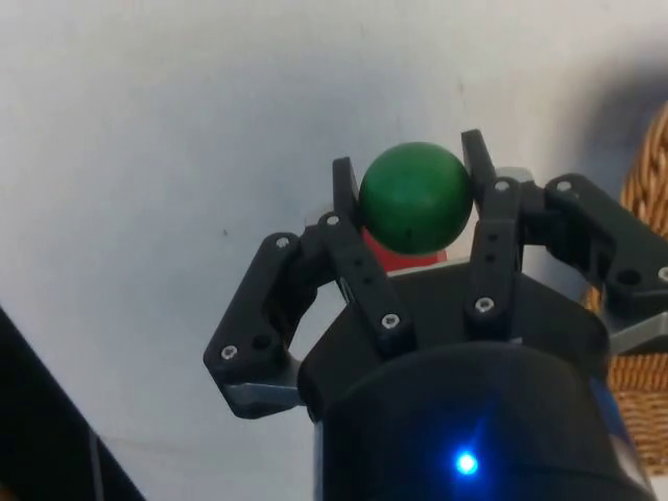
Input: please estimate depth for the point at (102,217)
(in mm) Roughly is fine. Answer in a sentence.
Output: Along the camera's viewing axis, the point at (102,217) is 396 millimetres out.
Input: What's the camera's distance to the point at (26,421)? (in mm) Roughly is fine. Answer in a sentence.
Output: From the viewpoint of this photo, the point at (26,421) is 588 millimetres away.
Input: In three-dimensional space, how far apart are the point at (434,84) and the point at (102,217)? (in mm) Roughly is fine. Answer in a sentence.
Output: Measured point to point, the point at (434,84) and the point at (102,217) are 217 millimetres apart.
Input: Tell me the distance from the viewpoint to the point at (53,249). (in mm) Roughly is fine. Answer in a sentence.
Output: The camera is separated from the point at (53,249) by 418 millimetres.
